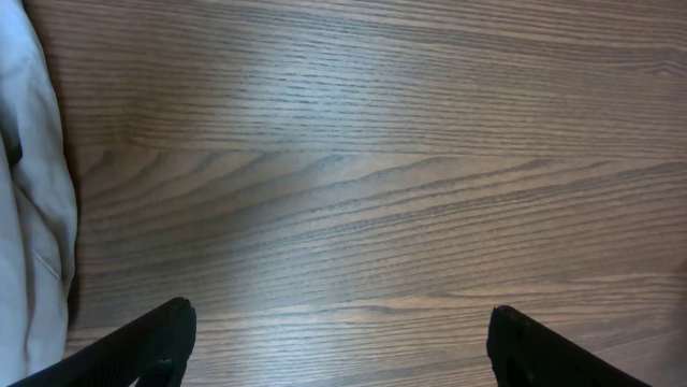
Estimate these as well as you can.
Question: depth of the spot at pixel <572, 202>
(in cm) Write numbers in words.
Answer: Thirty-two centimetres

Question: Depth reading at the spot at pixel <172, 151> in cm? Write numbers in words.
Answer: Twenty-two centimetres

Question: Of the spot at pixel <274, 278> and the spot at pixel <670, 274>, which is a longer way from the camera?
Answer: The spot at pixel <670, 274>

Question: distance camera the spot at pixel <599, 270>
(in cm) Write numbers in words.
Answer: Thirty-five centimetres

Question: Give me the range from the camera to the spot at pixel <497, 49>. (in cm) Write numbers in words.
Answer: Twenty-seven centimetres

